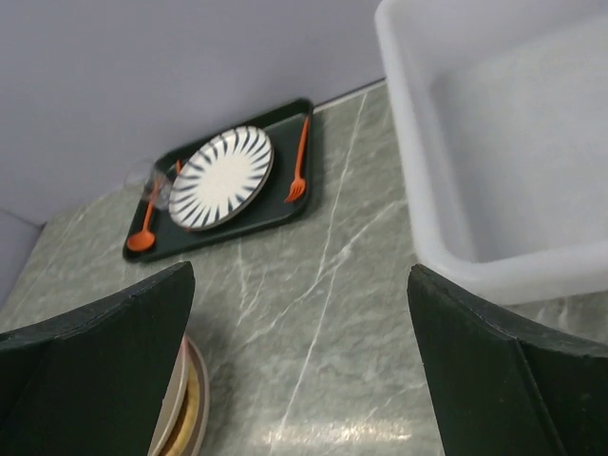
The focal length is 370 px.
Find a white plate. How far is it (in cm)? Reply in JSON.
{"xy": [222, 178], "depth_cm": 60.7}
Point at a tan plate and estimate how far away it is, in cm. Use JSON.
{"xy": [163, 431], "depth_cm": 34.5}
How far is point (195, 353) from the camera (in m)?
0.42
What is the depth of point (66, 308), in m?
0.63
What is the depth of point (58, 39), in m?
0.53
